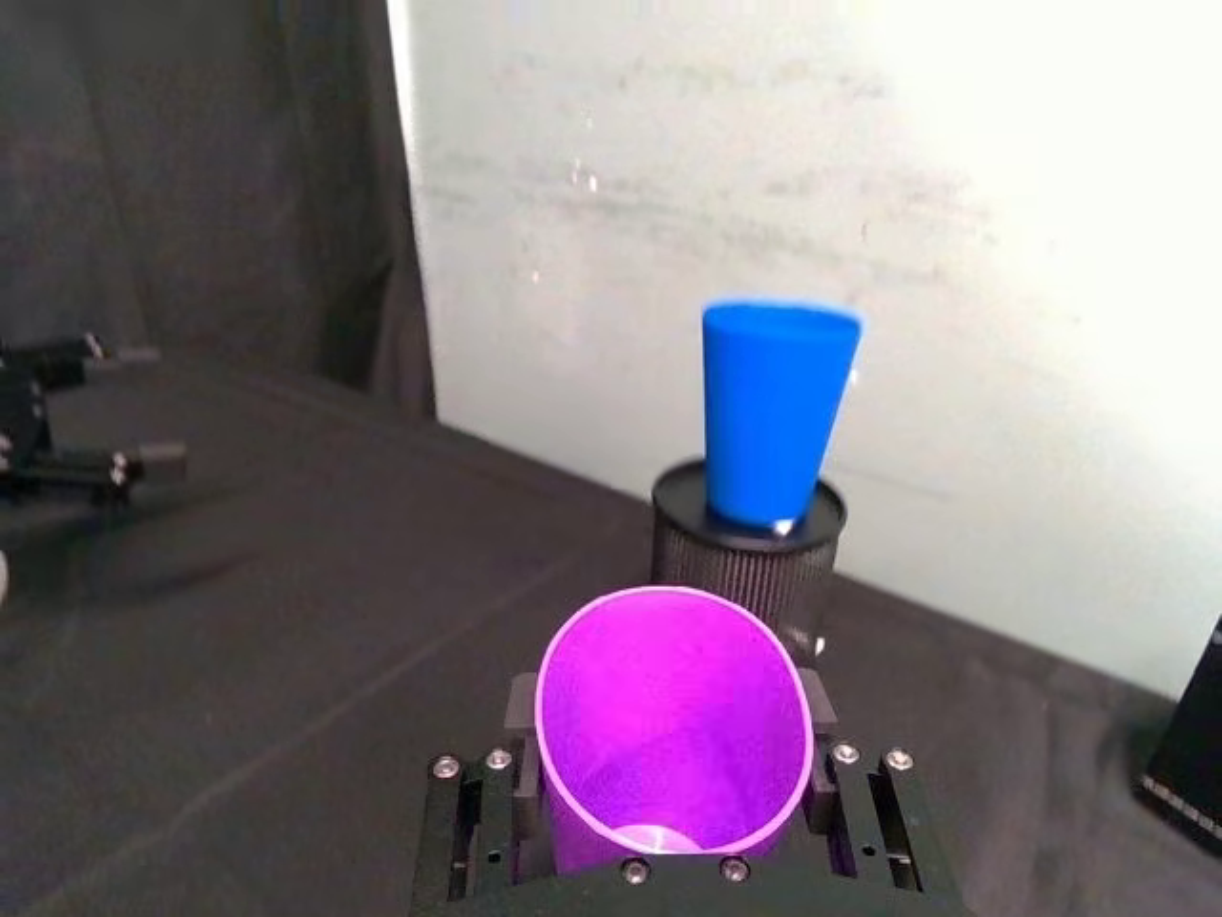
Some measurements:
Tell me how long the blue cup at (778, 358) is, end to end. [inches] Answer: Roughly 3.7 inches.
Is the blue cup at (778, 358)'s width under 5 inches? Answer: Yep.
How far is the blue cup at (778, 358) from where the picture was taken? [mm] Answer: Roughly 275 millimetres.
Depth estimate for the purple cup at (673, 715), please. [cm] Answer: Roughly 17.1 centimetres.
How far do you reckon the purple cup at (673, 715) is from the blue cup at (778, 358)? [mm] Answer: Roughly 149 millimetres.
